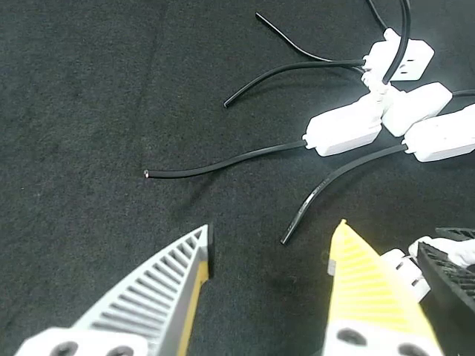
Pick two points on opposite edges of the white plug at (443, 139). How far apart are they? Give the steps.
Real size ≈ 3.2 cm
Edge pixels: (436, 117), (449, 157)
Apparent size = √((449 - 436)² + (157 - 117)²) = 42 px
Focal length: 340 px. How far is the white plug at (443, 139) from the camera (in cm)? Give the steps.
Depth = focal length · real size / apparent size = 340 · 3.2 / 42 = 25.9 cm
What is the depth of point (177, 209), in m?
0.229
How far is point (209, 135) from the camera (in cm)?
25.8
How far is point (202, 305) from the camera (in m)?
0.202
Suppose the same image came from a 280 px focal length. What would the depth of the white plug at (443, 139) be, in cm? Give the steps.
Depth = focal length · real size / apparent size = 280 · 3.2 / 42 = 21.3 cm
